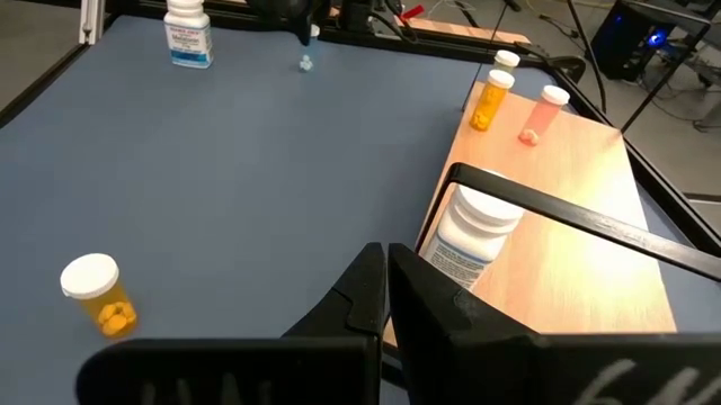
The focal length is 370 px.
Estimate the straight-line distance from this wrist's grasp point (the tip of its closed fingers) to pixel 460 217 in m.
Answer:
0.104

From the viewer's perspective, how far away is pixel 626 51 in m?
2.502

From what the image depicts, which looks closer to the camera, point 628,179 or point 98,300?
point 98,300

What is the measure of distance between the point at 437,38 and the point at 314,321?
2.266ft

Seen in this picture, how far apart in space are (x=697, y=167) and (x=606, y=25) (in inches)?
48.51

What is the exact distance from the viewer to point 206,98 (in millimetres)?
444

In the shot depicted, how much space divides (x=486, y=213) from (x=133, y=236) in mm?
270

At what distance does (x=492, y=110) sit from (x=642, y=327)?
0.782 feet

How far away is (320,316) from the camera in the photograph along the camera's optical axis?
0.209ft

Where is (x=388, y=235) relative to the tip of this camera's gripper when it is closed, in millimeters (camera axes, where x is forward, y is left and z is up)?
(227, -22, -9)

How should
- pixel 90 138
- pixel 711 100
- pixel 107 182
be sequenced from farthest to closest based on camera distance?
pixel 711 100 → pixel 90 138 → pixel 107 182

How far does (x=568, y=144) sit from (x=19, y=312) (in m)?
0.522

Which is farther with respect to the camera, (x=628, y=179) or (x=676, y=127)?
(x=676, y=127)

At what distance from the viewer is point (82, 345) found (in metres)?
0.233

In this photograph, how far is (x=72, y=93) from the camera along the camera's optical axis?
41.1 cm

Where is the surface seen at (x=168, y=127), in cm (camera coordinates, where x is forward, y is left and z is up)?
(39.6, 20.1, 8.5)

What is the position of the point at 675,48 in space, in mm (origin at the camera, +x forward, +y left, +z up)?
(2532, -2263, 1097)

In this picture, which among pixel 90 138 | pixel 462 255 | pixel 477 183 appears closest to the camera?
pixel 477 183

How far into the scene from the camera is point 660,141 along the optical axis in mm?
2124

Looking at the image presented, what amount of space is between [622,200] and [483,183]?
0.320m

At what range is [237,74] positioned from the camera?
49.4cm

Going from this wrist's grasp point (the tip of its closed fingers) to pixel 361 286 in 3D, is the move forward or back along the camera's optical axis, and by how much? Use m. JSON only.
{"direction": "back", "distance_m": 0.034}

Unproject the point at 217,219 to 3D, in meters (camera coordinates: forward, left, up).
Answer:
(0.319, 0.118, -0.013)

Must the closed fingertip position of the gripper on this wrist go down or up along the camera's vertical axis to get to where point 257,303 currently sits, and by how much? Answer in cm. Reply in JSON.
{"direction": "down", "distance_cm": 5.5}

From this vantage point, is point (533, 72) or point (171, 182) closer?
point (171, 182)

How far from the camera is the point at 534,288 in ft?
0.863

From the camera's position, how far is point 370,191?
1.225 feet
